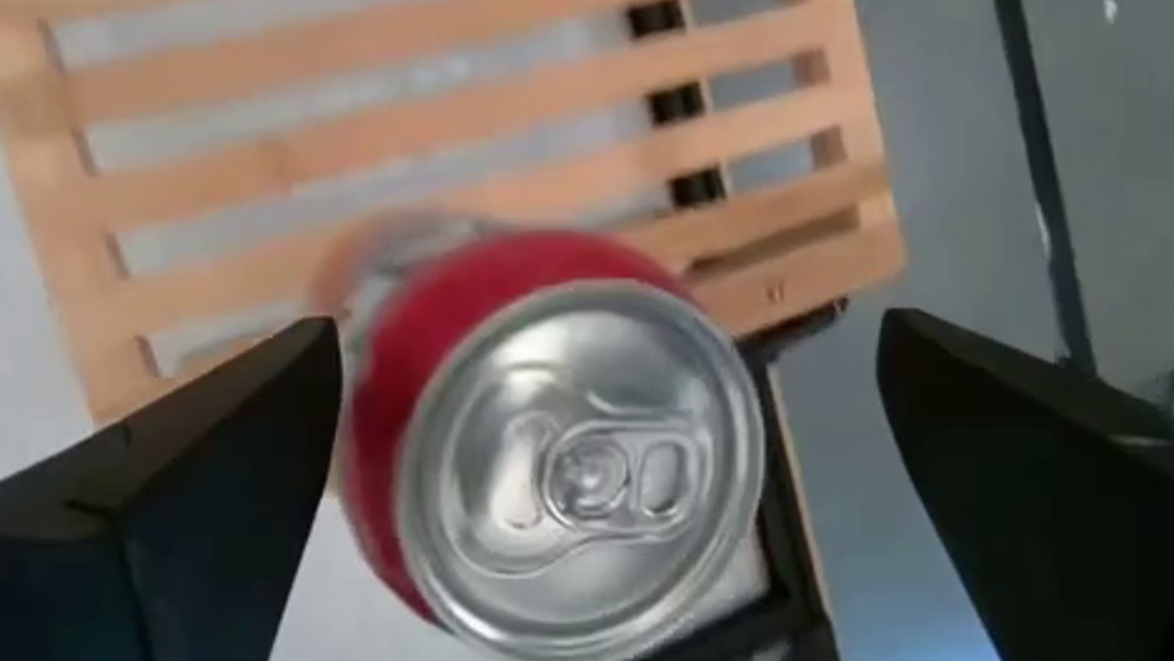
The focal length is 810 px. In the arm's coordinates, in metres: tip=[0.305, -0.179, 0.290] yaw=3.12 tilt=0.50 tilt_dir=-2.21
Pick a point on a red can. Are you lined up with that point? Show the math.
Red can: pixel (551, 436)
Where the gripper would land: (599, 363)
Offset right in the image ≈ -0.007 m
Offset up in the image ≈ -0.009 m
Image right, in the arm's axes = (cos(yaw), sin(yaw)) = (cos(3.12), sin(3.12)) = (-1.000, 0.022)
Image up, in the arm's axes = (-sin(yaw), cos(yaw)) = (-0.022, -1.000)
Move = offset right · image right + offset up · image up = -0.007 · (-1.000, 0.022) + (-0.009) · (-0.022, -1.000) = (0.007, 0.009) m
New position = tip + move = (0.305, -0.179) + (0.007, 0.009) = (0.312, -0.170) m
Distance to move = √(0.007² + 0.009²) = 0.011 m
Lined up (within 0.02 m)? 0.011 < 0.02, so yes
